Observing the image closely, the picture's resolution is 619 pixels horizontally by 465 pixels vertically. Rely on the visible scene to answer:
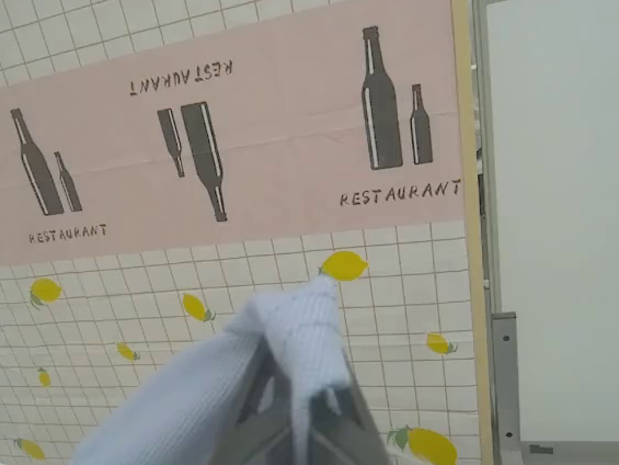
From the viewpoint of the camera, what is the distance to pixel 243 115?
0.825 meters

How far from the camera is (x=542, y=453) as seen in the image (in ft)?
3.563

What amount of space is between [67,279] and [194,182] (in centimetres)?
35.1

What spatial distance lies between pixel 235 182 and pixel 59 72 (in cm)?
33.3

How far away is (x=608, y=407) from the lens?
1019 millimetres

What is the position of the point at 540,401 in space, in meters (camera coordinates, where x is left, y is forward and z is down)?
(-0.457, 1.049, 0.333)

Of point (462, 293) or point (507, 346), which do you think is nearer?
point (462, 293)

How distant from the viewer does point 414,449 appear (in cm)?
93.6

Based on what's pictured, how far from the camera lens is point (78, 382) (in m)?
1.100

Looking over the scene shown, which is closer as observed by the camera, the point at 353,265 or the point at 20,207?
the point at 353,265

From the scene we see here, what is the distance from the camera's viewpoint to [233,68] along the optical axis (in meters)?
0.807

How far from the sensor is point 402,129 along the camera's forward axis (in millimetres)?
778

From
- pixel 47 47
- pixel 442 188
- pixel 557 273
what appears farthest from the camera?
pixel 557 273

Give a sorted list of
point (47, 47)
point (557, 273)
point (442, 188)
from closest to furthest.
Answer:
point (442, 188) → point (47, 47) → point (557, 273)

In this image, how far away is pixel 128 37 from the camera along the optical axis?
2.718ft

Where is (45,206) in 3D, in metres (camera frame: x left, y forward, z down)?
(0.475, 0.966, -0.047)

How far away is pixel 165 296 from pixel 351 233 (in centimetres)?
36.6

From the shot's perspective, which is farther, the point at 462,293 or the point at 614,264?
the point at 614,264

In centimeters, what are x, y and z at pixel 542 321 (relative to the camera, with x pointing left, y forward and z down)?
(-43.1, 99.9, 16.5)

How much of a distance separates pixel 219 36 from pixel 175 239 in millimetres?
331

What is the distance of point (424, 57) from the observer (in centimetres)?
74.3

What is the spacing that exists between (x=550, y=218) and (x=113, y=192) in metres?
0.744

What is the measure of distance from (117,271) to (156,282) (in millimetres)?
77
